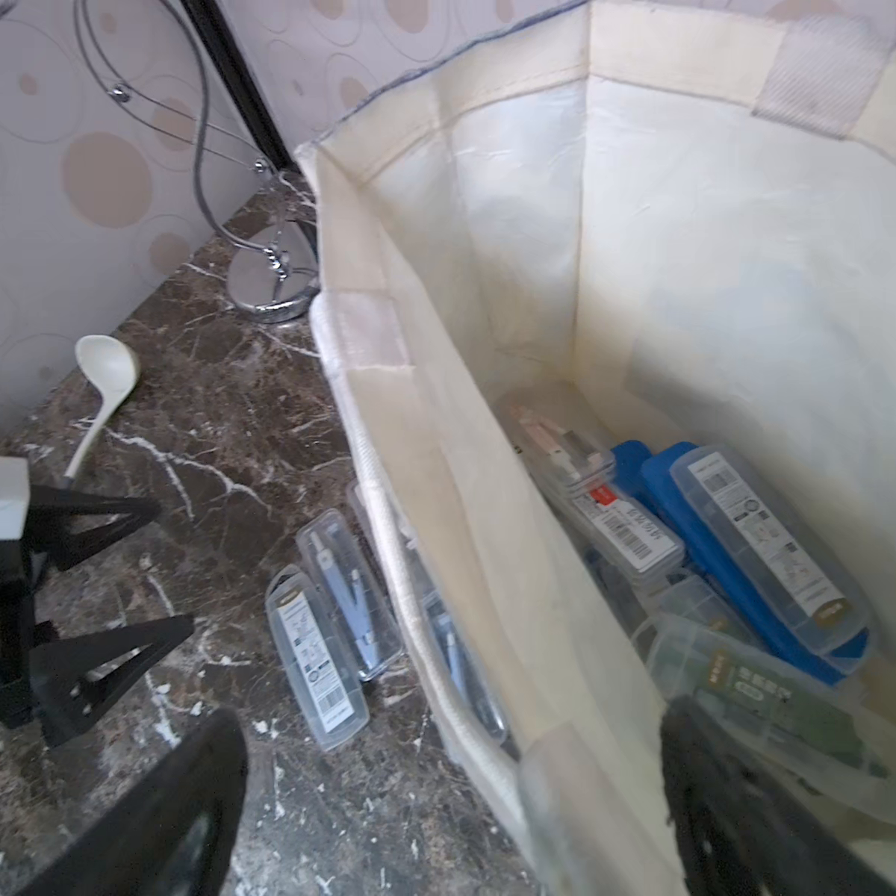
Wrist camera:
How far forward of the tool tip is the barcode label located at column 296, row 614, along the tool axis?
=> Looks like 24.5 centimetres.
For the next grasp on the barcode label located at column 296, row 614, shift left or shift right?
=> Looks like left.
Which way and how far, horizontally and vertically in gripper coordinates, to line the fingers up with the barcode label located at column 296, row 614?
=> You'd move 12.9 centimetres left and 21.1 centimetres down.
